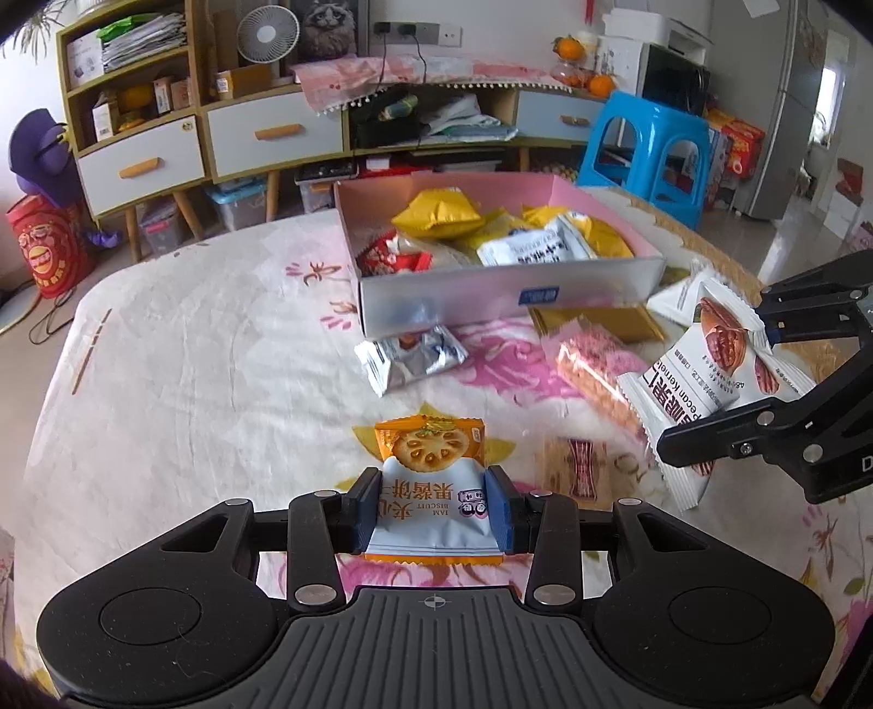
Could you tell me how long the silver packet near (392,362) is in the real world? 6.0 cm.
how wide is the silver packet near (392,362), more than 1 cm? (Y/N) Y.
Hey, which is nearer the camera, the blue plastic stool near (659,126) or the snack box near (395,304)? The snack box.
